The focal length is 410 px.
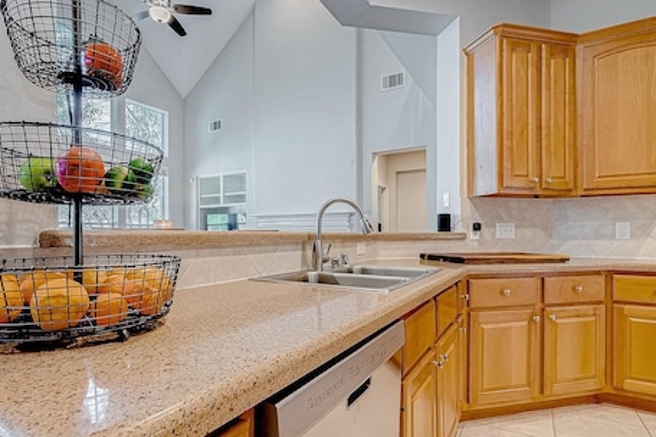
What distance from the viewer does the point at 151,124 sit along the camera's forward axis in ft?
21.5

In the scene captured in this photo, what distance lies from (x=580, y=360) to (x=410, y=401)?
1.65 m

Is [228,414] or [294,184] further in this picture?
[294,184]

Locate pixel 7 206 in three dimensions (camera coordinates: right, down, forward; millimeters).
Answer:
(-668, -25, 794)

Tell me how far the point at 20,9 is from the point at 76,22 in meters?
0.23

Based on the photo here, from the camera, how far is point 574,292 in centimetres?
232

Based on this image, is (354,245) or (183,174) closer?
(354,245)

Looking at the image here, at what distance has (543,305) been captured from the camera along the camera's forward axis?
227 cm

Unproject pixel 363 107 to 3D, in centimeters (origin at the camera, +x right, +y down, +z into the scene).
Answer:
(43, -145, 533)

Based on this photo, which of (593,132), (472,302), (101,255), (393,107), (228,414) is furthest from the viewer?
(393,107)

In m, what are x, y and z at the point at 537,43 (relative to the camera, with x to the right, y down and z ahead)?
(1.27, -1.07, 2.61)

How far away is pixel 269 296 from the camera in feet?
3.62

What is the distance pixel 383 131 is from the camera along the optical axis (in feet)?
16.9

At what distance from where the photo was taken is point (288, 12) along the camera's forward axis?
5.95m

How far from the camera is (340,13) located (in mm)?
2814

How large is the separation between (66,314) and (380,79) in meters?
5.10

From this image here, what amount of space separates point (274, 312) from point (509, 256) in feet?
6.41

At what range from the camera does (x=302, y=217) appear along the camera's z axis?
223 inches

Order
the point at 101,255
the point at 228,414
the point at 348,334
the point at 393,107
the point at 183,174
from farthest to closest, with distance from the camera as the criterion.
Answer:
1. the point at 183,174
2. the point at 393,107
3. the point at 101,255
4. the point at 348,334
5. the point at 228,414

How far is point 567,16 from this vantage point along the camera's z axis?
9.86 feet

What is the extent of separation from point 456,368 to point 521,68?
1818 mm

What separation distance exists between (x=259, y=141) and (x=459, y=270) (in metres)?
4.81

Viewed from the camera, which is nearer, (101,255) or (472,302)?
(101,255)
